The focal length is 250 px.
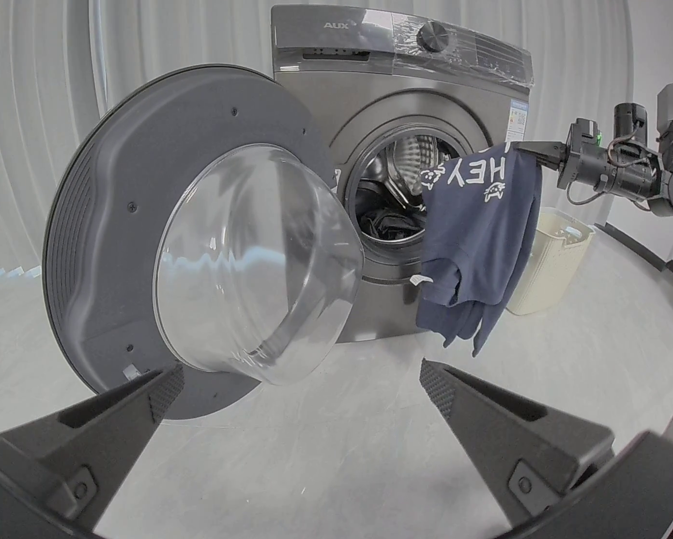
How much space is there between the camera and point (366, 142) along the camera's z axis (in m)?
0.453

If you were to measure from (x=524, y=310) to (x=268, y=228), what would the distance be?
3.452 feet

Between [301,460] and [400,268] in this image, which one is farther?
[400,268]

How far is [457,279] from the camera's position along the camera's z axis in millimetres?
391

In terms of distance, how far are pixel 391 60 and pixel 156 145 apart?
1.403 feet

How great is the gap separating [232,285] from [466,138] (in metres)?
0.559

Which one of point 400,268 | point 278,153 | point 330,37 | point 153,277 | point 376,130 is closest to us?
point 153,277

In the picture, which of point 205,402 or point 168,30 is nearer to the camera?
point 205,402

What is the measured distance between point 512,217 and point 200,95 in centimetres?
43.0

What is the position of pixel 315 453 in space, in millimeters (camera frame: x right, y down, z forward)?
(-35, 426, 512)

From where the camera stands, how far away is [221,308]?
0.199 metres

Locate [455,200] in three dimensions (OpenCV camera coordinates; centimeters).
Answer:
(18.8, -10.2, 36.9)

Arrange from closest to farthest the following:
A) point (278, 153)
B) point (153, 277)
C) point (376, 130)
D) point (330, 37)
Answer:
point (153, 277)
point (278, 153)
point (330, 37)
point (376, 130)

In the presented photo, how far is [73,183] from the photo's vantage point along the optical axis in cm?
10.5

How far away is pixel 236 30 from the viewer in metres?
0.576

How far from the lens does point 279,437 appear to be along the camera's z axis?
21.00 inches

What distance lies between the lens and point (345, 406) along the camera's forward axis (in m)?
0.616

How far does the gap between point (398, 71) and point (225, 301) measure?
1.547ft

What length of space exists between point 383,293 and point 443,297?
0.282 metres

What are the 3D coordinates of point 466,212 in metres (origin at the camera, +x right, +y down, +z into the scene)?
(0.203, -0.083, 0.365)

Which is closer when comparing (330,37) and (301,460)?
(330,37)

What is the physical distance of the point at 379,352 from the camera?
766 millimetres

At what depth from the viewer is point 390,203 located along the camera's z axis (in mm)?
850
